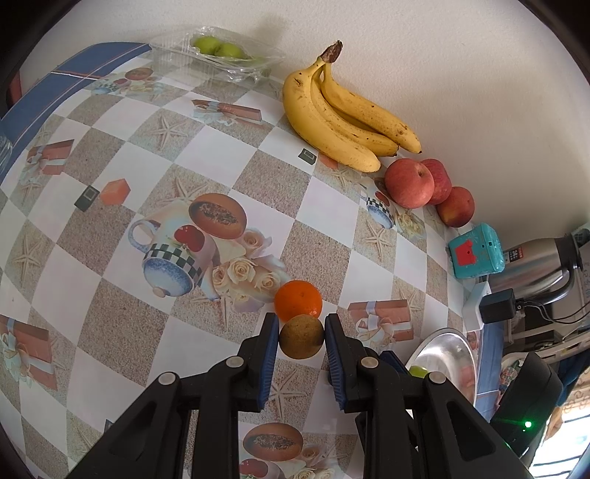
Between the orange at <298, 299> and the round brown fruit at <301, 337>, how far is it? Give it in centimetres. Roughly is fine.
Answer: 5
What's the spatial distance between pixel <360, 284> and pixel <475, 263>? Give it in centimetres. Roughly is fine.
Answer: 23
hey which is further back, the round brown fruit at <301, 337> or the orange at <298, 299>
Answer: orange
